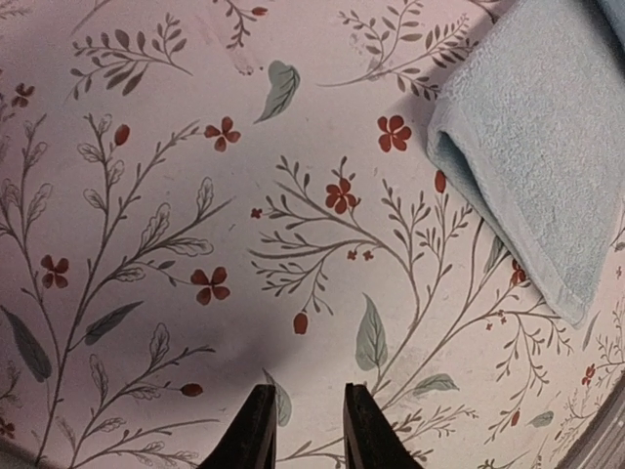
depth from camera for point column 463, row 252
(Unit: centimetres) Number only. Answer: 13.8
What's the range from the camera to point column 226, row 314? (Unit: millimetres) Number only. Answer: 115
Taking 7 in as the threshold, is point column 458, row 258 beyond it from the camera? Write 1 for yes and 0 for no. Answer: 0
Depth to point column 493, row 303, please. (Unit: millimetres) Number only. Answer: 142
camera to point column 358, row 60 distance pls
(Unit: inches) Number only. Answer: 5.0
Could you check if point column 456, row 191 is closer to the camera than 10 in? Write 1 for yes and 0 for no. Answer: 1
